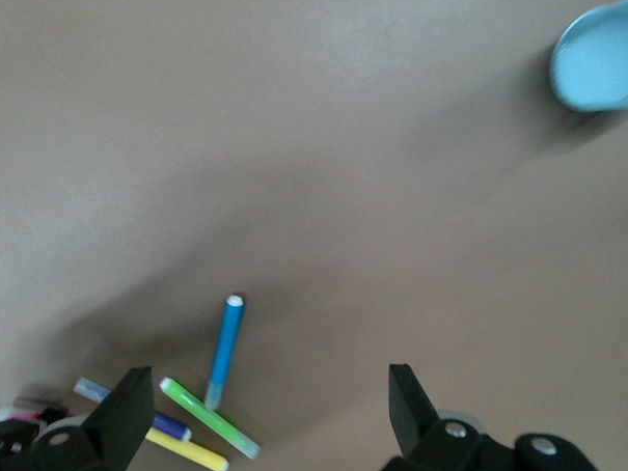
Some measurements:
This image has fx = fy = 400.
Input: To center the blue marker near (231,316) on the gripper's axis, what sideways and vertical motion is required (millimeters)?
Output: Shift 53 millimeters to the left and 56 millimeters down.
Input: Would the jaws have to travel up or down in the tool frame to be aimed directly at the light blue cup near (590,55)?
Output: Go up.
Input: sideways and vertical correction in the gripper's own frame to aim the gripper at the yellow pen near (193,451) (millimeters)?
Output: The sideways and vertical offset from the gripper's axis to the yellow pen near (193,451) is 103 millimeters to the left and 220 millimeters down.
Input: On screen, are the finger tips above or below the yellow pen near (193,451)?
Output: In the picture, the finger tips are above the yellow pen near (193,451).
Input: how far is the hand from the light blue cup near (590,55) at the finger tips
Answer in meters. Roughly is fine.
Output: roughly 0.36 meters
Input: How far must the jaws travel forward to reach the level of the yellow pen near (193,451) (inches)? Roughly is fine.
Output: The yellow pen near (193,451): 10 inches.
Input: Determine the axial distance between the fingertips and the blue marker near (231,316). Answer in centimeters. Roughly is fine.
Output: 23 centimeters from the fingertips.
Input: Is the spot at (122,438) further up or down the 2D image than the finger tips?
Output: The spot at (122,438) is further down in the 2D image.
